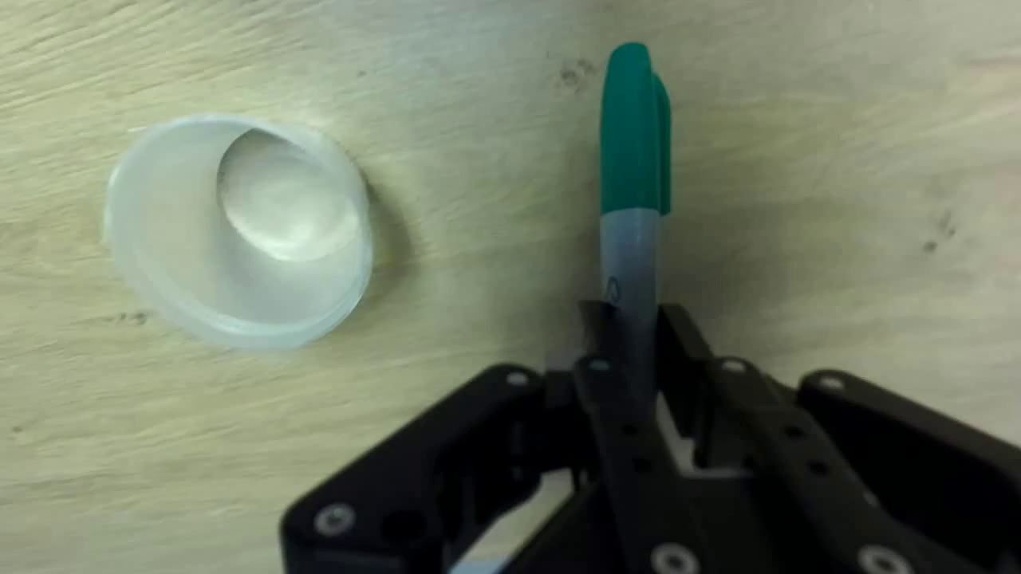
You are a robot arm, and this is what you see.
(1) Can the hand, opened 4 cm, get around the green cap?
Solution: Yes
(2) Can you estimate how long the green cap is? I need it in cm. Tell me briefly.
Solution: around 5.0 cm
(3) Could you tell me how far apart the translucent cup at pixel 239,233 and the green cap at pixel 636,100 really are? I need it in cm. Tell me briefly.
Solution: roughly 26.2 cm
